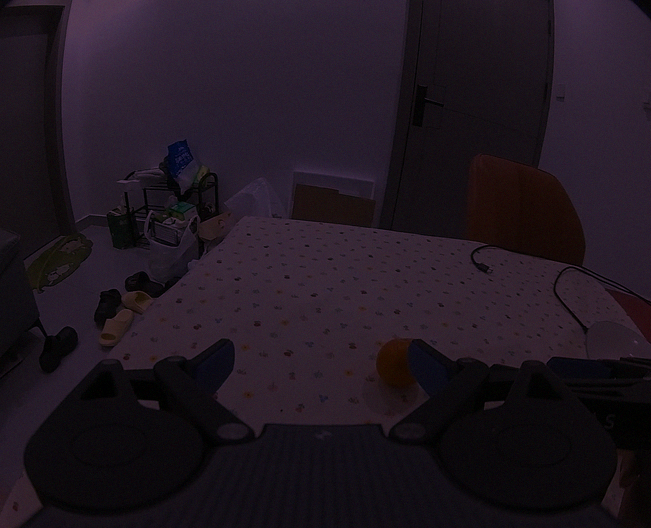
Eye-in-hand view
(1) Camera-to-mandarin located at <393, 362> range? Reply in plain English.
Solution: Depth: 0.21 meters.
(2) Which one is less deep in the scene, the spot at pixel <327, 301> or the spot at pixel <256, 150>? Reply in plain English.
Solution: The spot at pixel <327, 301> is closer to the camera.
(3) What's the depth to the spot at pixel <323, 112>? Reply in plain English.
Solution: I'd estimate 1.47 meters.
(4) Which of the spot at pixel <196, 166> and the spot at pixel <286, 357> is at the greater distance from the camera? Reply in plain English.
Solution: The spot at pixel <196, 166>.
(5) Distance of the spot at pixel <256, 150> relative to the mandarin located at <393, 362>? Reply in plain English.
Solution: The distance is about 1.66 meters.
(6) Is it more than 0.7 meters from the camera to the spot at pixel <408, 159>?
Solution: Yes.
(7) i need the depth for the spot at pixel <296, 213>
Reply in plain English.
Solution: Roughly 1.70 meters from the viewpoint.
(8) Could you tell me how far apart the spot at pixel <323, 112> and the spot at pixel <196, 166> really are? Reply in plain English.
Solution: 0.81 meters
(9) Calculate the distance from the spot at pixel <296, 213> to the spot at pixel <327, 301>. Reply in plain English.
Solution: 1.44 meters or so.
